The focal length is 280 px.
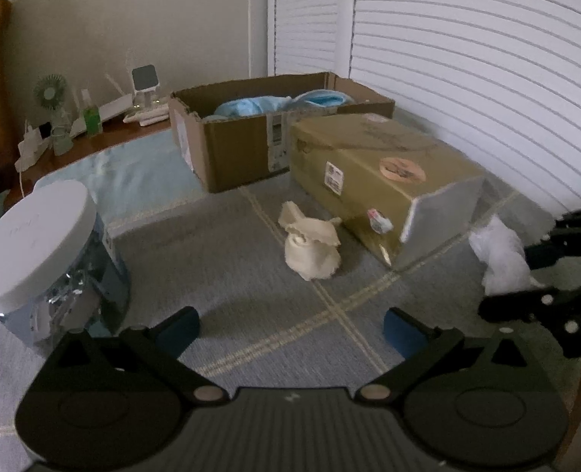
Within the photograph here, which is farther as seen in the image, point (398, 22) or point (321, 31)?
point (321, 31)

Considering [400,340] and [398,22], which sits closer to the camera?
[400,340]

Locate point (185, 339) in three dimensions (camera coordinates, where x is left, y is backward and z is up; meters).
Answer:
(0.049, -0.120, -0.048)

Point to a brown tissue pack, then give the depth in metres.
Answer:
[313,250], 0.156 metres

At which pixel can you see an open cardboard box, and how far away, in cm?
[238,155], 23.1 cm

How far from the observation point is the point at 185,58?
735 millimetres

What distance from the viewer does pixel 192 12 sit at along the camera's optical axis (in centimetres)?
64.1

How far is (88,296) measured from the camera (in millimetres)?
121

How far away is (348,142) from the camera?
184 millimetres

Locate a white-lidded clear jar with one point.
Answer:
(48, 253)

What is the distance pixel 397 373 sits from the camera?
2.59 inches

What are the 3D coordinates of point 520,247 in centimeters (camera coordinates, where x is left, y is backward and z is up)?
(-15.0, -13.9, -0.6)

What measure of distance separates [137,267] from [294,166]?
0.156m

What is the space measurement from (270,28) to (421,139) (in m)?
0.834

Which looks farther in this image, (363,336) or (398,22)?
(398,22)

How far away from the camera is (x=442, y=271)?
0.578 ft

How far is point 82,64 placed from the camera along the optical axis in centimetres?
55.5

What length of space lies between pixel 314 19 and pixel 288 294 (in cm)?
71.1

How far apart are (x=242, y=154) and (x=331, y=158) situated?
0.082m

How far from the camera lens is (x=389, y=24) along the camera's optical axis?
0.363 metres
